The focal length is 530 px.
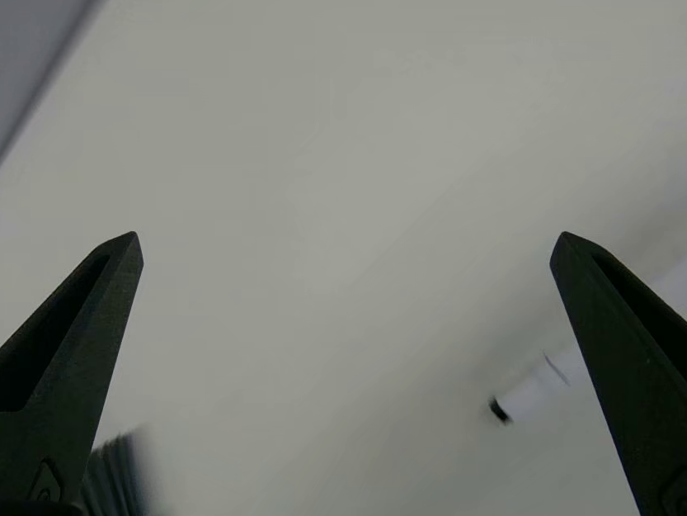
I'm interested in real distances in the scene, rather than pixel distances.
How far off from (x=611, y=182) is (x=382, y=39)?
15.5cm

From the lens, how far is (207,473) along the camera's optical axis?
14.62 inches

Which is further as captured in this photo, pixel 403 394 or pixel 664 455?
pixel 403 394

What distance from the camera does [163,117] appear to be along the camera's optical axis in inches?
14.77

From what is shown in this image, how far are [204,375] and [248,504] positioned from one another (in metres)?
0.095

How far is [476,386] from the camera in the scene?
0.320 m

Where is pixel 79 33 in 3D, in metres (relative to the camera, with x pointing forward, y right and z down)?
(0.390, -0.201, -0.170)

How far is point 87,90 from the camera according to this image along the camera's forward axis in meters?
0.394

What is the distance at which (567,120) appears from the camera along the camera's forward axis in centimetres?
30.4

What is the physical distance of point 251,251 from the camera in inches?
14.15

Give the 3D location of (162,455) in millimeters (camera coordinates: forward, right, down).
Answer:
(381, -135, 147)

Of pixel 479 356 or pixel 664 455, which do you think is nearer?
pixel 664 455

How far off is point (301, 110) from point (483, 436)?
0.231 m

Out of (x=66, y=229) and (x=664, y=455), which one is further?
(x=66, y=229)

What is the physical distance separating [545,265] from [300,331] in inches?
6.05

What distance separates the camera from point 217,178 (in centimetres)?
36.5

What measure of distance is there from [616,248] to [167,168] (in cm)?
28.9

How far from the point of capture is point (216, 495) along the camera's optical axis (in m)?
0.369

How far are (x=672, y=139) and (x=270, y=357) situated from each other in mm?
262

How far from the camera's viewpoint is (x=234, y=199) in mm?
362

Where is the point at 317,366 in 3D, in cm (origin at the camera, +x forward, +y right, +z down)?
(34.8, -1.8, 7.2)
